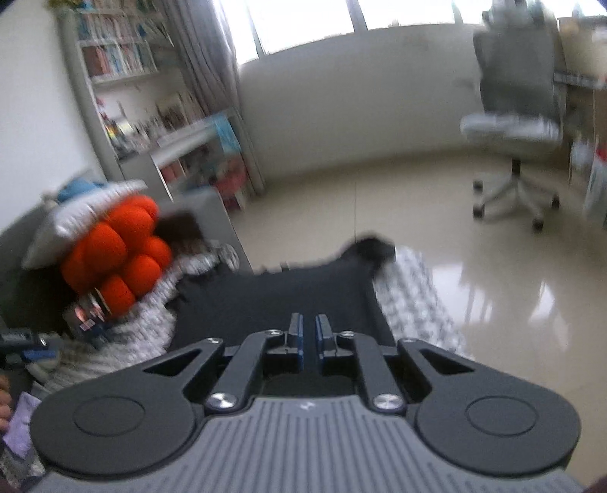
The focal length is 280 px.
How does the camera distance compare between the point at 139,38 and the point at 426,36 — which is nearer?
the point at 139,38

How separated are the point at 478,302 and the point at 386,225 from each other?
666 millimetres

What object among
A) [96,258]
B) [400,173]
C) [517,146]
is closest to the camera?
[96,258]

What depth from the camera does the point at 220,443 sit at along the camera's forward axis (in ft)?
0.139

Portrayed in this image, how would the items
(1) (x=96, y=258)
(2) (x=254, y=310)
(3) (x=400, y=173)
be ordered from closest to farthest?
(2) (x=254, y=310) → (1) (x=96, y=258) → (3) (x=400, y=173)

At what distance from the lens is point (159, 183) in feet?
4.080

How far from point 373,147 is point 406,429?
2.203m

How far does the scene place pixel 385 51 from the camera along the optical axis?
157.2 cm

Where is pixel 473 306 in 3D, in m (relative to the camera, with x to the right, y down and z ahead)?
(0.582, 0.190, 0.834)

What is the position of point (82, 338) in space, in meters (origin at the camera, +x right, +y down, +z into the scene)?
(-0.559, 0.219, 0.520)

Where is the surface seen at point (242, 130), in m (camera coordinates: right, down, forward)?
(-0.476, -0.931, 1.996)

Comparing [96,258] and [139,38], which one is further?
[139,38]

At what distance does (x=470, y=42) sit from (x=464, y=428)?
235.9 cm

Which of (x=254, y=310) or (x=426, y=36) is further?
(x=426, y=36)

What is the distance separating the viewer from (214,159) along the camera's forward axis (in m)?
2.005

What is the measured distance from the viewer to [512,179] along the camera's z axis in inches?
43.22

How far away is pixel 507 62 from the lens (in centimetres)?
90.6

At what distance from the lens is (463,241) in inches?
43.75

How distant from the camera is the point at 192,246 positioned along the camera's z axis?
0.812 metres

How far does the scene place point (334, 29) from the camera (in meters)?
1.556

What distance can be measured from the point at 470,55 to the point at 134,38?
2.352 metres

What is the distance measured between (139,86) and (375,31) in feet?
5.630

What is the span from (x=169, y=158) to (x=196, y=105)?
81.6 centimetres
